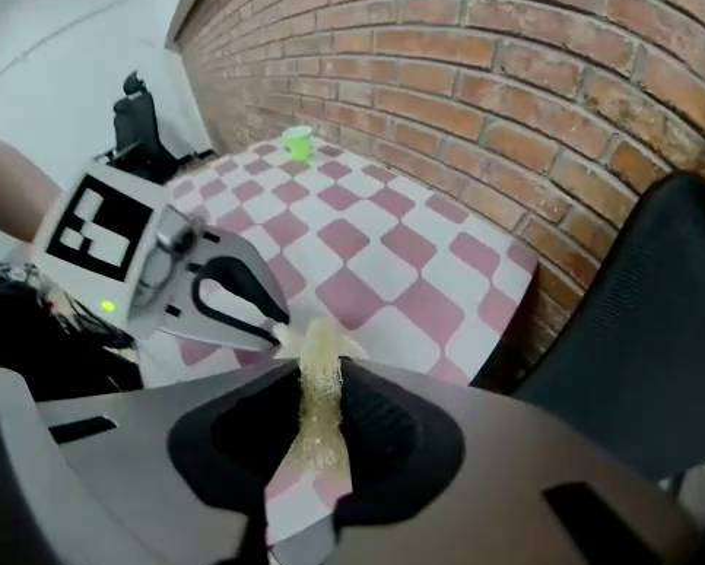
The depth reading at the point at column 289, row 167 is 50.1 cm.
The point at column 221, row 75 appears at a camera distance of 79.4 cm.
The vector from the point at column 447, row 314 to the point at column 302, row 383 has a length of 24.7 cm.
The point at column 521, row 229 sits 35.0 cm from the camera.
